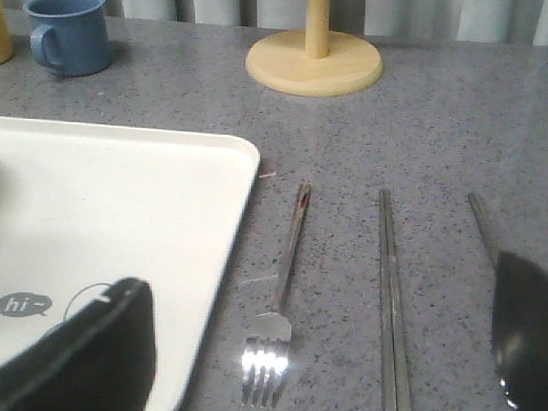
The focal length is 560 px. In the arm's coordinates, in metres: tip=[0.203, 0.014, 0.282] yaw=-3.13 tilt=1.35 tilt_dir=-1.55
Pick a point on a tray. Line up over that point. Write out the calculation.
Tray: at (70, 208)
Spot straight below the gripper: below the image
Offset right in the image ≈ -0.185 m
Offset up in the image ≈ 0.238 m
Image right, in the arm's axes = (cos(yaw), sin(yaw)) = (cos(-3.13), sin(-3.13)) = (-1.000, -0.012)
Image up, in the arm's axes = (-sin(yaw), cos(yaw)) = (0.012, -1.000)
Move = offset right × image right + offset up × image up = -0.185 × (-1.000, -0.012) + 0.238 × (0.012, -1.000) = (0.188, -0.236) m
New position = tip + move = (0.203, 0.014) + (0.188, -0.236) = (0.391, -0.222) m
Distance to move = √(0.188² + (-0.236)²) = 0.302 m
Already lined up (within 0.02 m)? 0.302 ≥ 0.02, so no
